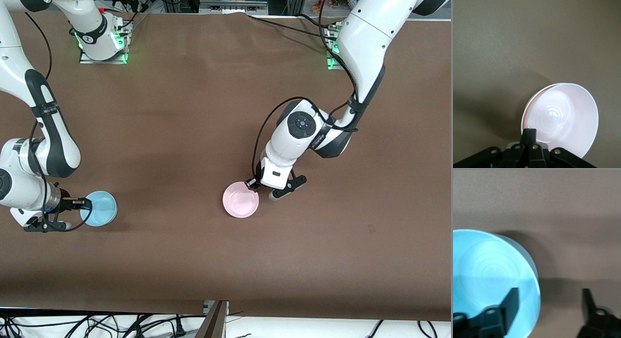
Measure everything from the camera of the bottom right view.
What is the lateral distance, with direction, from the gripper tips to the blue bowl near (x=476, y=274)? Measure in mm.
82 mm left
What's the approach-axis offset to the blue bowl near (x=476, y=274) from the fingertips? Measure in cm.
1.7 cm
